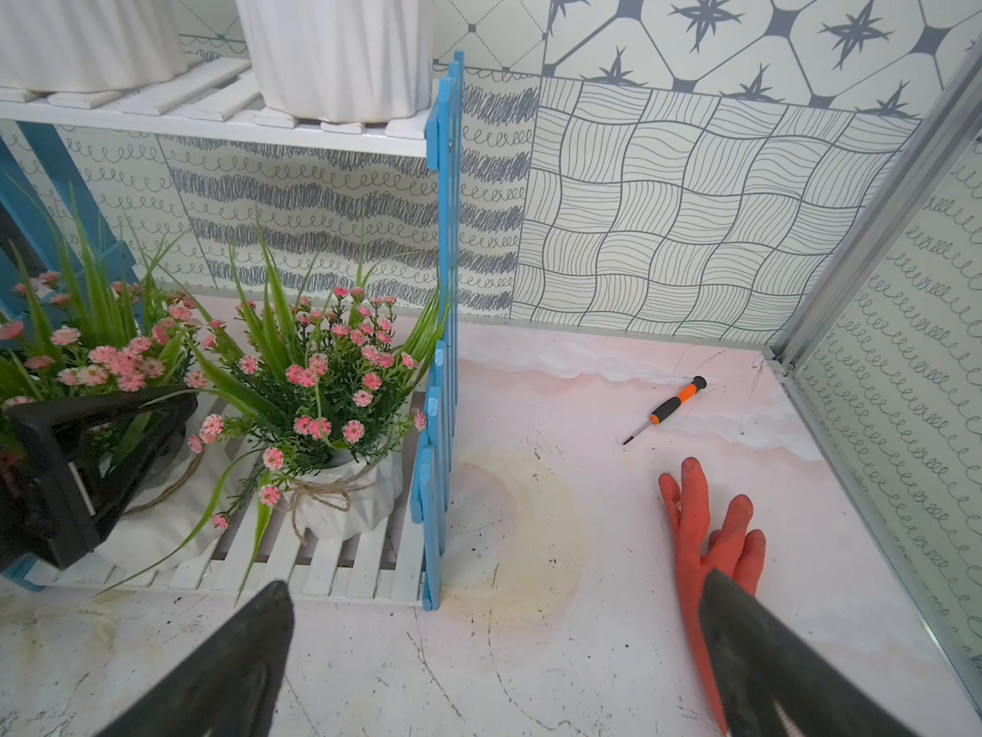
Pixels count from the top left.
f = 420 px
Query: Fingertips to the blue-framed white slatted rack @ (x=205, y=104): how far? Tell me briefly.
Result: Approximately 246 millimeters.
Query: Fingertips to the orange glove: how far? Tell me briefly.
Result: Approximately 313 millimeters.
